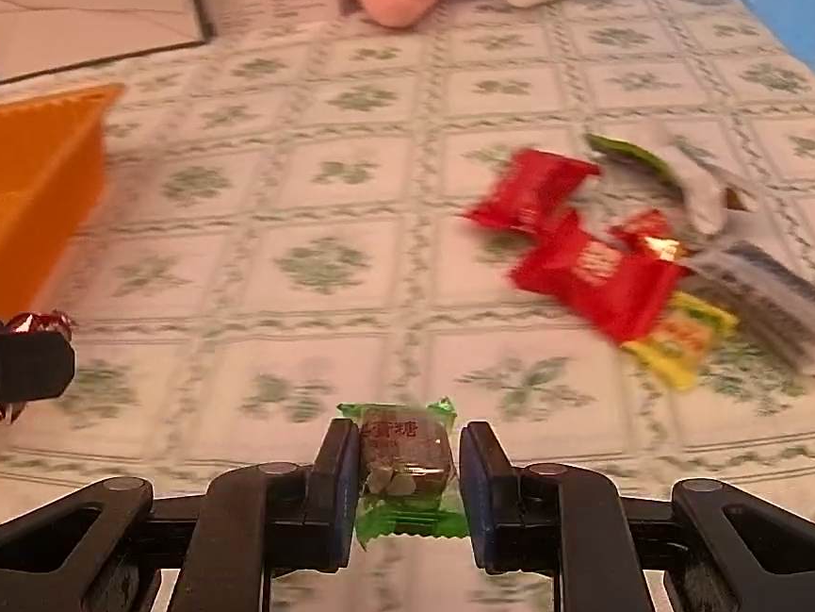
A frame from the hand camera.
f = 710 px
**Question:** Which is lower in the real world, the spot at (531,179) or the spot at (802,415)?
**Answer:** The spot at (802,415).

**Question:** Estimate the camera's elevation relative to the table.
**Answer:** 231 millimeters.

